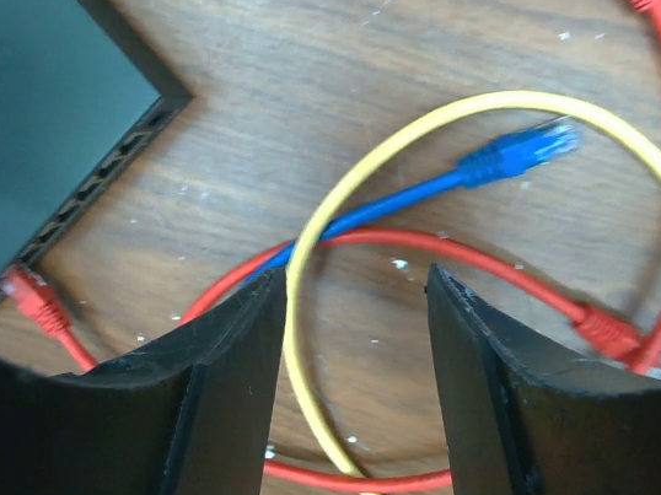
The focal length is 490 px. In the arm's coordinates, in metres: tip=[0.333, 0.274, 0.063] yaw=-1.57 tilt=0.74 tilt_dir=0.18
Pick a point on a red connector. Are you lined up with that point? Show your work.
Red connector: pixel (36, 297)
Going straight down, the gripper lands at: (373, 246)
Gap right in the picture ≈ -0.147 m
Gap up in the picture ≈ -0.026 m
Picture right, in the arm's axes = (cos(yaw), sin(yaw)) = (cos(-1.57), sin(-1.57)) = (0.001, -1.000)
Picture up, in the arm's axes = (-sin(yaw), cos(yaw)) = (1.000, 0.001)
Move = gap right × picture right + gap up × picture up = -0.147 × (0.001, -1.000) + (-0.026) × (1.000, 0.001) = (-0.026, 0.147) m
Goal = tip + move = (0.333, 0.274) + (-0.026, 0.147) = (0.307, 0.421) m
Distance to move = √((-0.026)² + 0.147²) = 0.149 m
Lined up (within 0.02 m)? 0.149 ≥ 0.02, so no
